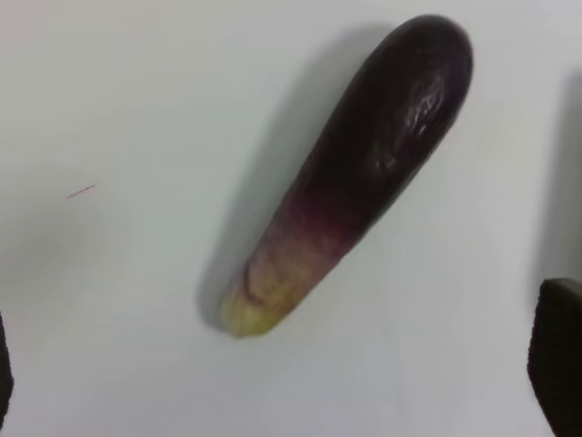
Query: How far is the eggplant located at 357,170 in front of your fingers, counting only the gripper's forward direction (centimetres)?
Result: approx. 13.2 centimetres
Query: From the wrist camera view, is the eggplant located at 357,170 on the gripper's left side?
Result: no
